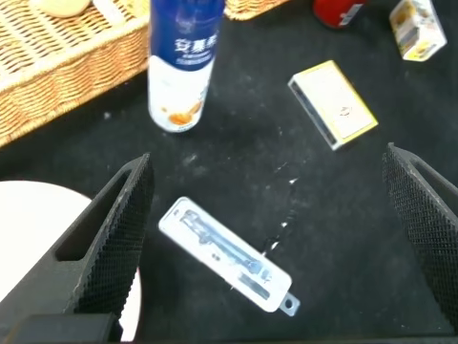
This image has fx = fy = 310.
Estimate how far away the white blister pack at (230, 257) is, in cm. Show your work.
Actual size ≈ 14.5 cm
Edge pixels: (168, 210), (297, 308)
Apparent size = √((297 − 168)² + (308 − 210)²) = 162 px
Distance from the camera = focal length × actual size / apparent size = 310 × 14.5 / 162 = 27.7 cm
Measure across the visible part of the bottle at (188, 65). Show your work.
Actual size ≈ 4.6 cm
Edge pixels: (149, 64), (212, 66)
Apparent size = √((212 − 149)² + (66 − 64)²) = 63 px
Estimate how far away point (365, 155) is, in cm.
36.0
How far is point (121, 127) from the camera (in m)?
0.295
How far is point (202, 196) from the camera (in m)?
0.291
